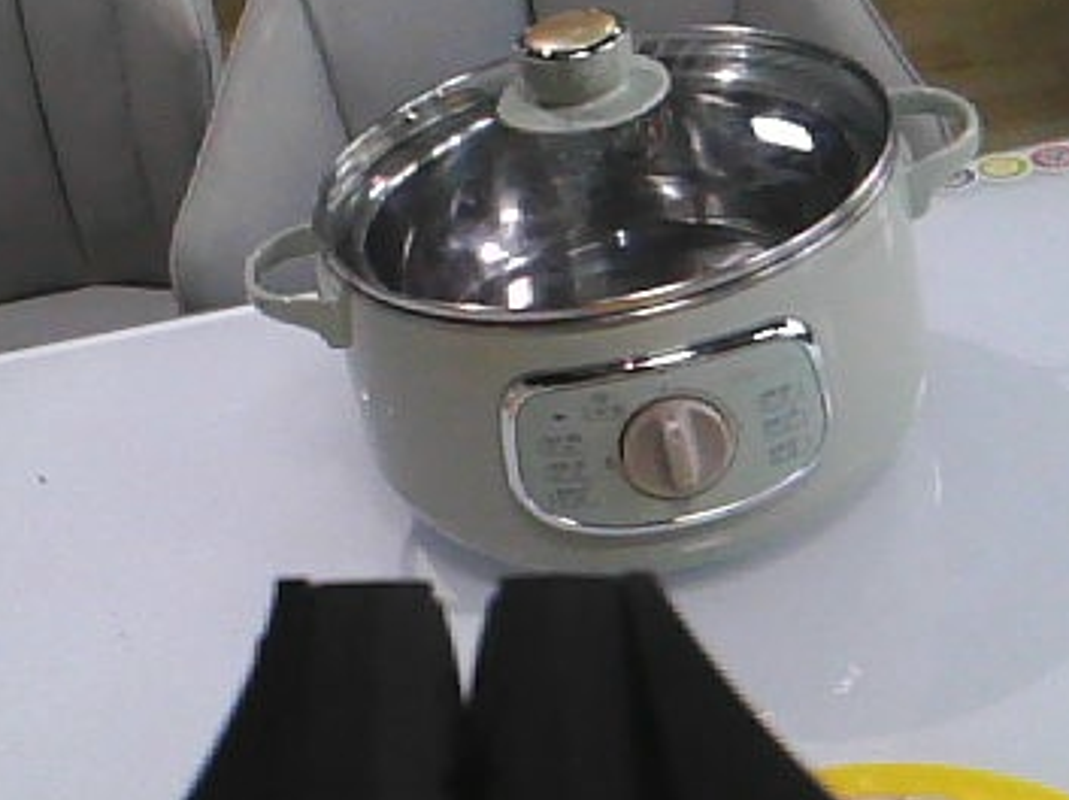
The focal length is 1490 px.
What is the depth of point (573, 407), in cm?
53.3
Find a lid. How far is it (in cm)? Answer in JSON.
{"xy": [585, 177], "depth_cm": 58.0}
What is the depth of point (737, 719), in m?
0.092
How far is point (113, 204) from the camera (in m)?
1.547
